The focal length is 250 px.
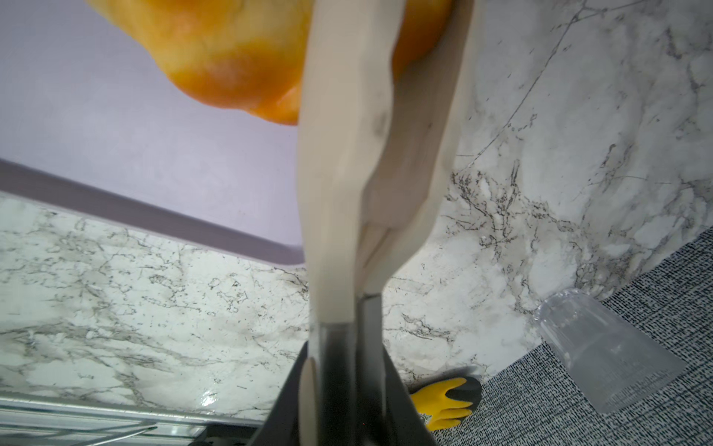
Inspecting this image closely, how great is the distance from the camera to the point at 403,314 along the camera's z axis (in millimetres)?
249

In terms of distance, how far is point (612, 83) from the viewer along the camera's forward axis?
0.166m

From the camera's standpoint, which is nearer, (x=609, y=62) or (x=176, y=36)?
(x=176, y=36)

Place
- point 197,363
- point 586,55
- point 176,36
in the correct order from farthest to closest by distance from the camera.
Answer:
point 197,363
point 586,55
point 176,36

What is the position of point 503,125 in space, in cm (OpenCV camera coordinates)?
(10.4, -5.5, 16.4)

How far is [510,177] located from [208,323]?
258 millimetres

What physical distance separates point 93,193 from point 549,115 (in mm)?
276

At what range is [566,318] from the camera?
276 mm

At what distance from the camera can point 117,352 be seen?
19.5 centimetres

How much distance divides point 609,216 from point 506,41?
211 mm

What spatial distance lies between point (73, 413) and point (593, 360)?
0.490m

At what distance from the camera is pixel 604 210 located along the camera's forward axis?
23.2 centimetres

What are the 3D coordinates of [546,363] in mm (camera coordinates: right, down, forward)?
(321, 223, 397)

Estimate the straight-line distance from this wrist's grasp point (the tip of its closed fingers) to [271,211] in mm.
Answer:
93

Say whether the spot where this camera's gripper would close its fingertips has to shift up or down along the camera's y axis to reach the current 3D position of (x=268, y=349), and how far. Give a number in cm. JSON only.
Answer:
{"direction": "down", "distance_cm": 6.7}

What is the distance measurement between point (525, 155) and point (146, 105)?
232mm

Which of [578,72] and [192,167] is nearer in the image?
[192,167]

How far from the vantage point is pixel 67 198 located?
0.123 m

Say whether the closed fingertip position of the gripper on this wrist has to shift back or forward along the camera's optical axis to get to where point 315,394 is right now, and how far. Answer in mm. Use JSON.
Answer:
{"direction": "back", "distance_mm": 38}

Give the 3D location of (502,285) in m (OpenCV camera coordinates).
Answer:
(0.163, 0.069, 0.259)

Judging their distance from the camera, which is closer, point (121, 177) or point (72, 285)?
point (121, 177)

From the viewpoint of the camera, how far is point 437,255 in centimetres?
21.5

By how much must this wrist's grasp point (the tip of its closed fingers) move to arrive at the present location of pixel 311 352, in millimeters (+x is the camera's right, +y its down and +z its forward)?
(-7, -21, -38)

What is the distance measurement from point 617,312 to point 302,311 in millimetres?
464

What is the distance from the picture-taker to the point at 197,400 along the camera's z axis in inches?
9.80

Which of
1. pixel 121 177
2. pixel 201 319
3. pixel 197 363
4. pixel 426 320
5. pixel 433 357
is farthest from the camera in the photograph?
pixel 433 357

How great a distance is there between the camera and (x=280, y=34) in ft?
0.197
